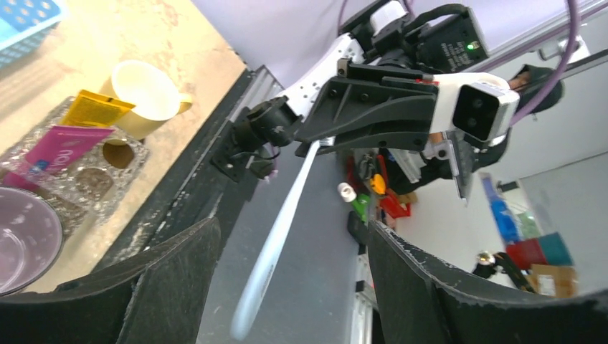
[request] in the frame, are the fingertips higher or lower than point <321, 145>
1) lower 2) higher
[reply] 1) lower
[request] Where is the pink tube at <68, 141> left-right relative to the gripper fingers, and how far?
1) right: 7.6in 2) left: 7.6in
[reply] 2) left: 7.6in
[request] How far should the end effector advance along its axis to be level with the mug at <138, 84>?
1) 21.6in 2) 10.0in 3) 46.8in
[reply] 2) 10.0in
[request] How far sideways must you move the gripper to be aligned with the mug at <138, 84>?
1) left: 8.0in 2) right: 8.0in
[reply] 1) left: 8.0in
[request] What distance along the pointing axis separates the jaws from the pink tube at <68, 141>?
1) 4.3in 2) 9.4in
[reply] 1) 4.3in
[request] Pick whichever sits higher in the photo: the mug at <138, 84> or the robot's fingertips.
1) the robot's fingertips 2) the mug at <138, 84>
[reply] 2) the mug at <138, 84>
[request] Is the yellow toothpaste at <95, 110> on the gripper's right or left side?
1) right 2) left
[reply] 2) left
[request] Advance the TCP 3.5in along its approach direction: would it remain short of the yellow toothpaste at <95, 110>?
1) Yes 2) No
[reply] 1) Yes
